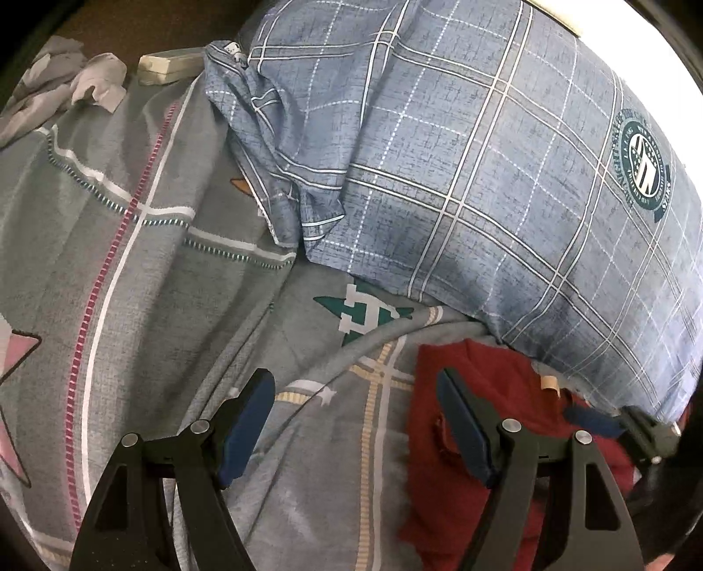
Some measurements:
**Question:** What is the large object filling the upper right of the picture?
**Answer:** A blue plaid pillow

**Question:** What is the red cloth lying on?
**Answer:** The grey patterned sheet

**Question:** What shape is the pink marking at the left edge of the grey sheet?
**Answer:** It looks like part of a star with pointed arms.

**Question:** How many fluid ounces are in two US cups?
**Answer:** Two US cups hold 16 US fluid ounces.

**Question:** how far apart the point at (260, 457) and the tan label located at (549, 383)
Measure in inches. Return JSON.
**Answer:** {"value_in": 12.5}

